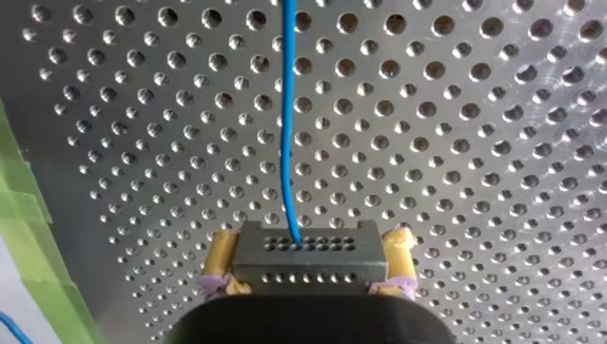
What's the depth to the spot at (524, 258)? The spot at (524, 258) sits about 26.4 cm away.
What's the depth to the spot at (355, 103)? The spot at (355, 103) sits about 21.0 cm away.
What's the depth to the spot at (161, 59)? The spot at (161, 59) sits about 20.6 cm away.
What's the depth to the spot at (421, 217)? The spot at (421, 217) sits about 25.5 cm away.
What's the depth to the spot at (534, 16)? The spot at (534, 16) sits about 17.7 cm away.
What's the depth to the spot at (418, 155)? The spot at (418, 155) sits about 22.5 cm away.
